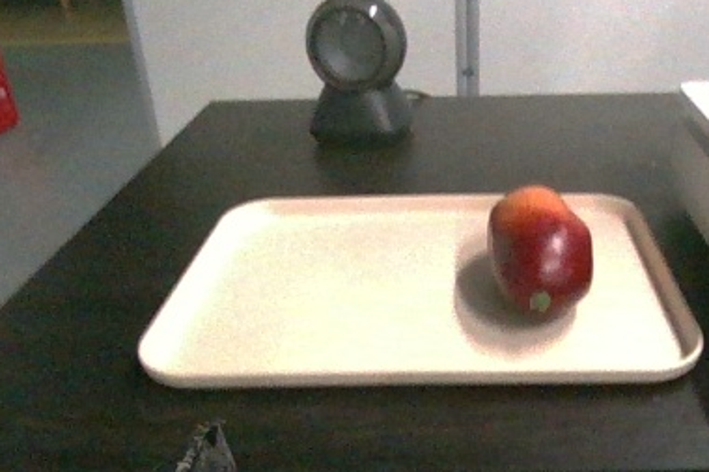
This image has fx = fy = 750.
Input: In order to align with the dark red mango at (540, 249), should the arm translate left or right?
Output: right
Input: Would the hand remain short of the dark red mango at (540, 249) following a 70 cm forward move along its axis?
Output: nope
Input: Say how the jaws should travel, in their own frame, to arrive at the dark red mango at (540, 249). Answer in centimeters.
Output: 3.3 cm to the right / 11.9 cm down / 29.0 cm forward
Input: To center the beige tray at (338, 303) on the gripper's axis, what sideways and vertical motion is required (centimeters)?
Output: 8.5 cm to the left / 17.1 cm down
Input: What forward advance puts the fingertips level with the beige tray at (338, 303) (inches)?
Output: 12.5 in
